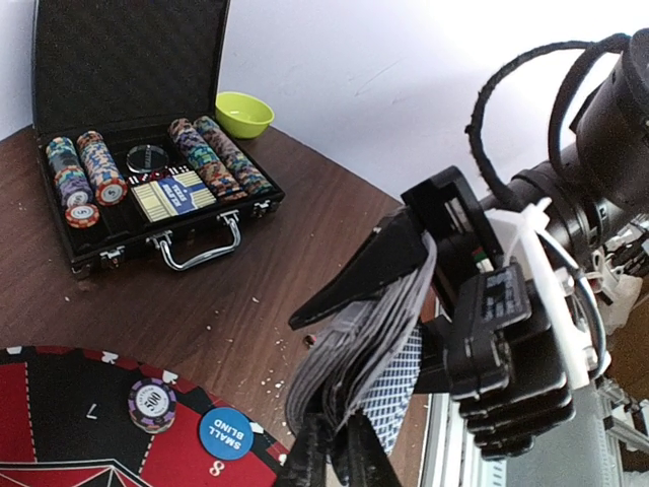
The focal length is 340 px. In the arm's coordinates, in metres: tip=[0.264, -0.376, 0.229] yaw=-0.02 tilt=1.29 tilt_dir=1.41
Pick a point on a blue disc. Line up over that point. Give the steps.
Blue disc: pixel (226, 433)
Going straight down, the gripper lands at: (337, 428)
Offset right in the picture ≈ -0.006 m
Offset up in the picture ≈ 0.049 m
Picture right, in the arm's axes = (cos(yaw), sin(yaw)) = (cos(-0.02), sin(-0.02)) = (1.000, -0.020)
Picture up, in the arm's axes = (-sin(yaw), cos(yaw)) = (0.020, 1.000)
Move = offset right × picture right + offset up × picture up = -0.006 × (1.000, -0.020) + 0.049 × (0.020, 1.000) = (-0.005, 0.049) m
Target = tip + move = (0.264, -0.376) + (-0.005, 0.049) = (0.259, -0.327) m
Distance to move = √((-0.005)² + 0.049²) = 0.049 m
Lined up to begin with (within 0.02 m)? 0.049 ≥ 0.02, so no
